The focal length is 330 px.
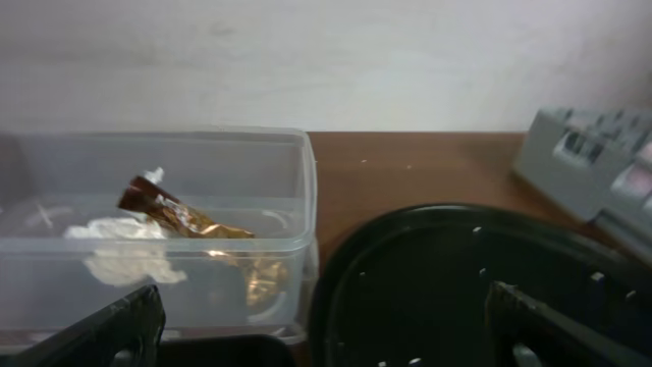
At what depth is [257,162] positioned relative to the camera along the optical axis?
372 millimetres

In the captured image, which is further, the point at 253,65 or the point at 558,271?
the point at 253,65

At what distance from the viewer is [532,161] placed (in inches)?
20.36

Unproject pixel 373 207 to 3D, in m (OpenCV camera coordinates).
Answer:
(0.061, 0.030, 0.432)

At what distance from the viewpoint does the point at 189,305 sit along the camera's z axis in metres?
0.235

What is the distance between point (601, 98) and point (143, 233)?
2.949 feet

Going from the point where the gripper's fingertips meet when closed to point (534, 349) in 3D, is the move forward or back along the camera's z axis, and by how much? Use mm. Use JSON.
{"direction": "back", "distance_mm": 19}

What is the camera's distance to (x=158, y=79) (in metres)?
0.534

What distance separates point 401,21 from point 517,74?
0.886 feet

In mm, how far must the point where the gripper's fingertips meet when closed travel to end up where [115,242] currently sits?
159

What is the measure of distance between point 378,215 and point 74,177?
0.352 m

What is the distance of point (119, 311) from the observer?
0.076 metres

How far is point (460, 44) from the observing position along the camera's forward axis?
1.946 feet

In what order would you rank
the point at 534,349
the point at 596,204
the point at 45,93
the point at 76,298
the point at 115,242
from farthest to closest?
the point at 45,93, the point at 596,204, the point at 76,298, the point at 115,242, the point at 534,349

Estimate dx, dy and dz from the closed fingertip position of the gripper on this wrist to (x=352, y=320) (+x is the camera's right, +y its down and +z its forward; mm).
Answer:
(23, 82, 185)

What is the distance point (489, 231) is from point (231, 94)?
1.479 ft

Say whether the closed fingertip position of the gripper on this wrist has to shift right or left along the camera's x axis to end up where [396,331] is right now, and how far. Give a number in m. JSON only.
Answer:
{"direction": "right", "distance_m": 0.059}

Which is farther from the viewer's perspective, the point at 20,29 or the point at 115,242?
the point at 20,29

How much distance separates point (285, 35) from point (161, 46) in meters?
0.194

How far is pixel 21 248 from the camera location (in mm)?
189

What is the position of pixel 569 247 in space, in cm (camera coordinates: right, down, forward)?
(27.6, 7.2, 37.2)

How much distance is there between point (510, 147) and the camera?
0.640 metres

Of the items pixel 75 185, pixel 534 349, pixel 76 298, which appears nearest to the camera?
pixel 534 349

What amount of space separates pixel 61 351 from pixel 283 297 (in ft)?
0.618

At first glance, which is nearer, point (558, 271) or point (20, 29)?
point (558, 271)

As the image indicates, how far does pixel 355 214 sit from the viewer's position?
16.36 inches

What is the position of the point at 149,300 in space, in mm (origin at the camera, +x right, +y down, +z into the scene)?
(-48, 31, 88)
